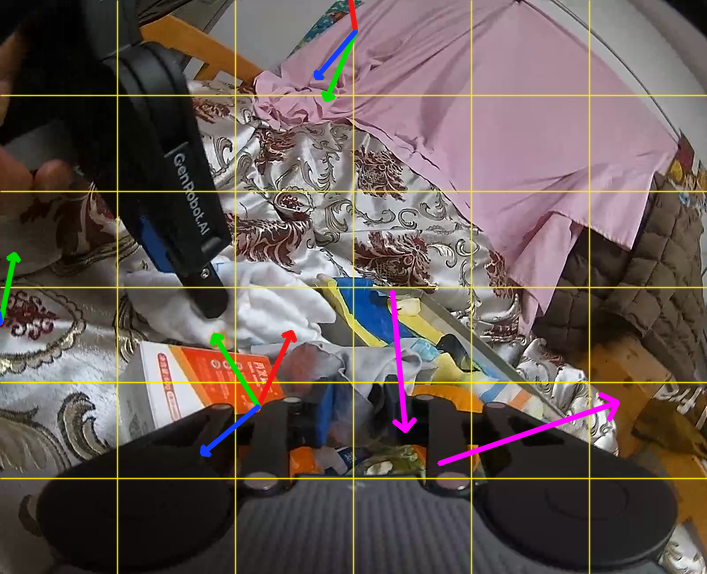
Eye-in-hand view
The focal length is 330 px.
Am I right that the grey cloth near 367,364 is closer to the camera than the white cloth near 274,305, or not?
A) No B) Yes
B
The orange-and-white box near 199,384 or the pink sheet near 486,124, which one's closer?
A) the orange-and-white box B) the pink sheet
A
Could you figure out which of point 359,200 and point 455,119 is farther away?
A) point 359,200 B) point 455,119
B
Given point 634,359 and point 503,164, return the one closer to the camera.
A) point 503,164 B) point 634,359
B
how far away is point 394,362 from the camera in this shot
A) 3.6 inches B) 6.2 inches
B
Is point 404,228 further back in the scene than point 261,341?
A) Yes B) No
A
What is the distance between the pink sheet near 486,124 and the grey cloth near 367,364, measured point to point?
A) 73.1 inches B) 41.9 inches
B
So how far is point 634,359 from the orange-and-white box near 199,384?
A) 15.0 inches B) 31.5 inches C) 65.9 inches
B
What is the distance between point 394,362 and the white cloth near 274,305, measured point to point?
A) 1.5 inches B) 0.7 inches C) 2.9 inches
C
